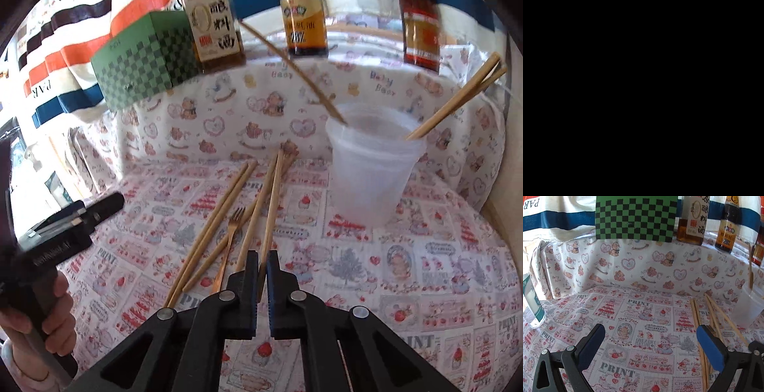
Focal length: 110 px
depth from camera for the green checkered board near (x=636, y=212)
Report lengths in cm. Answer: 17.2 centimeters
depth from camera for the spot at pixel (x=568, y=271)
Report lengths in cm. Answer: 30.1 centimeters
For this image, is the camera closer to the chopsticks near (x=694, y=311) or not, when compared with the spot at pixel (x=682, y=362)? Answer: no
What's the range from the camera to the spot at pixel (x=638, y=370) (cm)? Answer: 13.6 centimeters
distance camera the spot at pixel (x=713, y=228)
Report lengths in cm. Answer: 24.5 centimeters
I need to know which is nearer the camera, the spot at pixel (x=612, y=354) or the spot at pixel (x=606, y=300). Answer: the spot at pixel (x=612, y=354)
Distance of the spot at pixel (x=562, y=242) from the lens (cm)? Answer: 24.3 centimeters
